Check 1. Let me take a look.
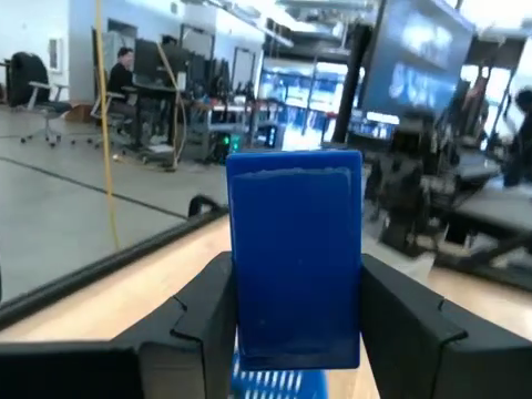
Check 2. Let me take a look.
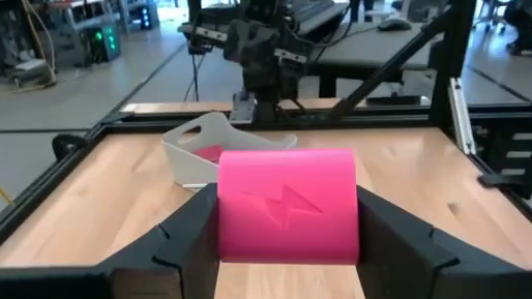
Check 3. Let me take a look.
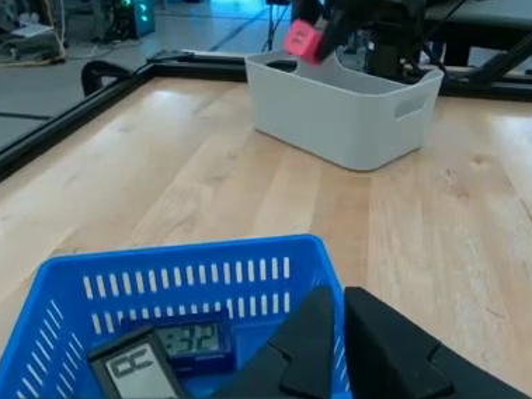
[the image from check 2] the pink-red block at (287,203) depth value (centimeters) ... 9.1
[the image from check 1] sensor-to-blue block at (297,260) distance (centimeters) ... 9.3
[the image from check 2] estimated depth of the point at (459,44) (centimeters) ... 64.4
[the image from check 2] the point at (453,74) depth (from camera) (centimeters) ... 66.9
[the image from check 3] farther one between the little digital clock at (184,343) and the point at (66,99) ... point at (66,99)
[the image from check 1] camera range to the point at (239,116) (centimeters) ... 507.9
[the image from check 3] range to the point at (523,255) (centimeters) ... 34.7
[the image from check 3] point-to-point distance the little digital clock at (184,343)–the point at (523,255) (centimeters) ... 26.9
